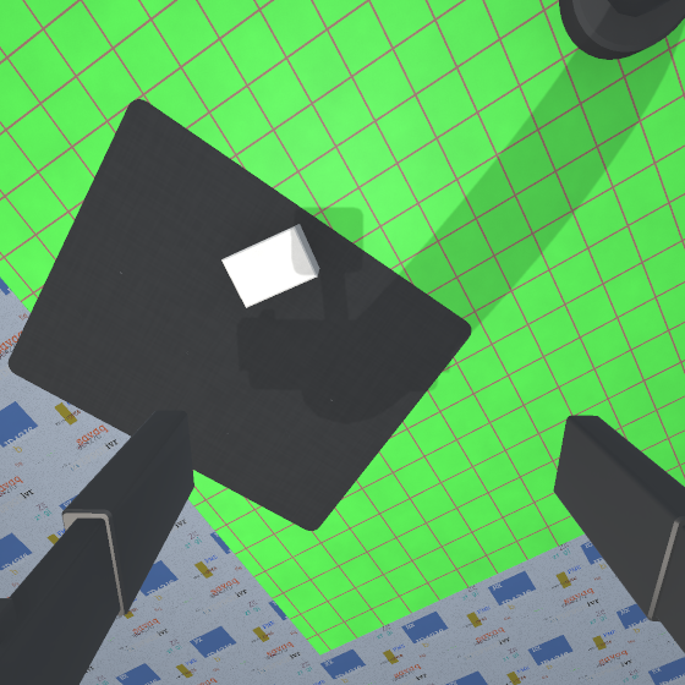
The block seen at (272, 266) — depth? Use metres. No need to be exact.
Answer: Close to 0.33 metres.
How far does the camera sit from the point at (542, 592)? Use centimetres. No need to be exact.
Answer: The camera is 142 centimetres from the point at (542, 592).
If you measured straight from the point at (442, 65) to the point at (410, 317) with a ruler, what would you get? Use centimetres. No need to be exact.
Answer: Approximately 20 centimetres.
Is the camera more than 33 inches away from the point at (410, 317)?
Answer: No
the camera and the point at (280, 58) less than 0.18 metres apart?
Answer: No
